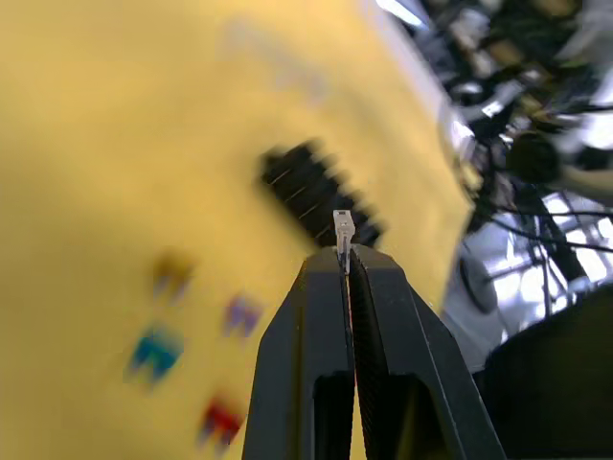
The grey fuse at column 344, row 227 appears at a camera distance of 10 centimeters.
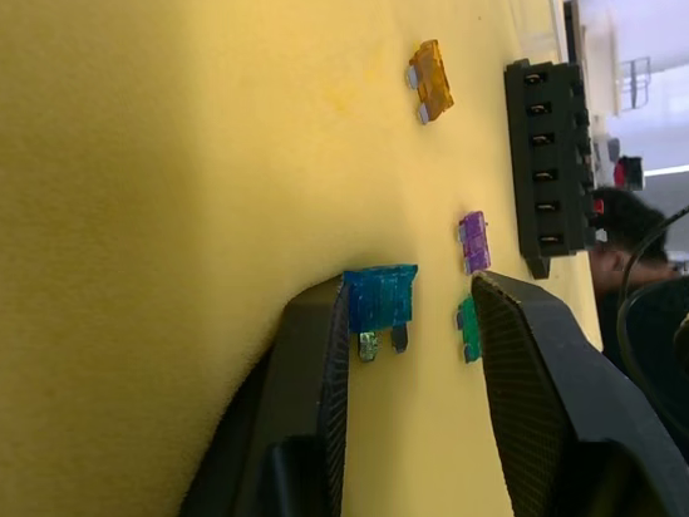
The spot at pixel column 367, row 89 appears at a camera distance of 11 centimeters.
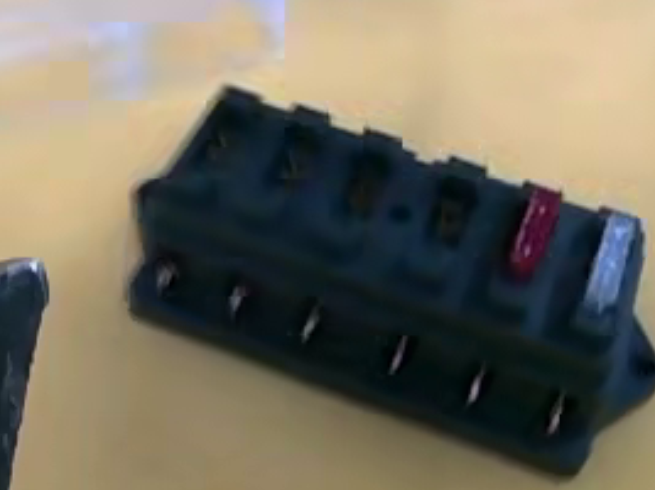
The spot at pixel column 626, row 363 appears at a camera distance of 17 centimeters.
